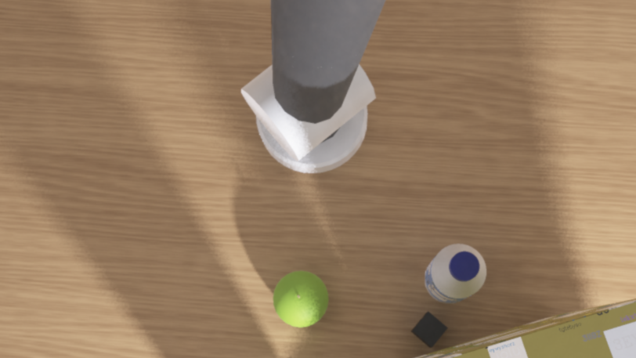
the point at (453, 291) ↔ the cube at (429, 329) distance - 9.0 cm
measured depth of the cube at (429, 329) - 89.2 cm
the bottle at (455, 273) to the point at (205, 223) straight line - 33.1 cm
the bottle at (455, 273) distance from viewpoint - 79.0 cm
